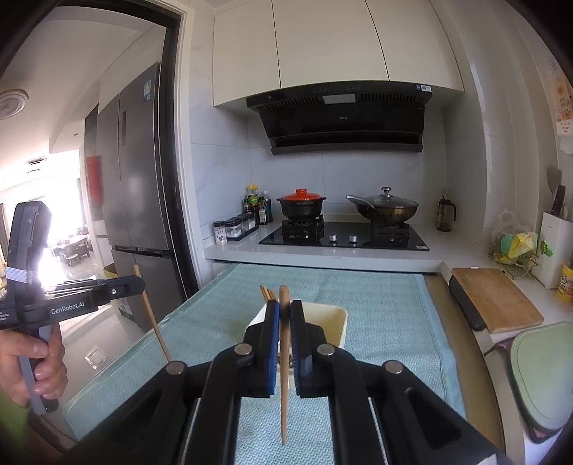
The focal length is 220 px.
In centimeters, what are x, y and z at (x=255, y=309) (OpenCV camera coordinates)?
(-8.2, 18.3, 62.7)

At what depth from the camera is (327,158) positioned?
4.051 ft

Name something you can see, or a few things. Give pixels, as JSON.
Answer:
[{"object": "wooden cutting board", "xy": [498, 304]}]

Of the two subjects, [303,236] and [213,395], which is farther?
[303,236]

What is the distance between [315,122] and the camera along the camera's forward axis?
1028mm

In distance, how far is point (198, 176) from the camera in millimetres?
939

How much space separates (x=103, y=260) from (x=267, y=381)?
3.008 m

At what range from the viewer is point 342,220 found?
1320mm

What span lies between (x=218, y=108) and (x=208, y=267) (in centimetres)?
86.6

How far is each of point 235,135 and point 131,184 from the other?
690 mm

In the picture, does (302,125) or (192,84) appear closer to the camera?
(192,84)

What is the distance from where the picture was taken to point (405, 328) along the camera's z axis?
471 mm

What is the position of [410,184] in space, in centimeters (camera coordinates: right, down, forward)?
(75.2, -37.2, 111.0)

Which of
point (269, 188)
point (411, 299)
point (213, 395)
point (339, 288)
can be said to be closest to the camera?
point (213, 395)

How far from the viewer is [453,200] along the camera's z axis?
92.2 cm

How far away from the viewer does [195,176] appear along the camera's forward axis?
914 mm

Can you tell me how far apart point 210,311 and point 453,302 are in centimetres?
75.8

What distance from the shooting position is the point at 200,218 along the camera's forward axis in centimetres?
97.6
